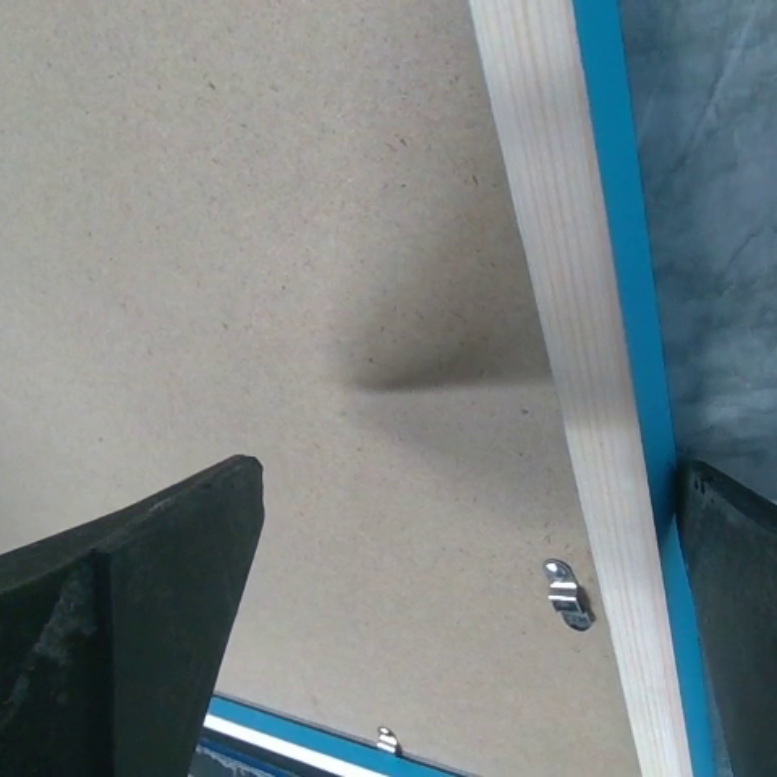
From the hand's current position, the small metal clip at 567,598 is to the right.
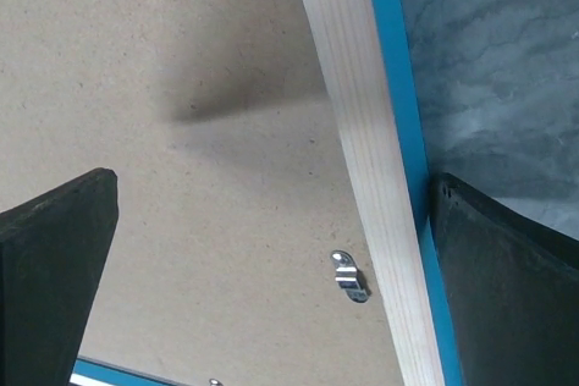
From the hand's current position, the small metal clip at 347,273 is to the right.
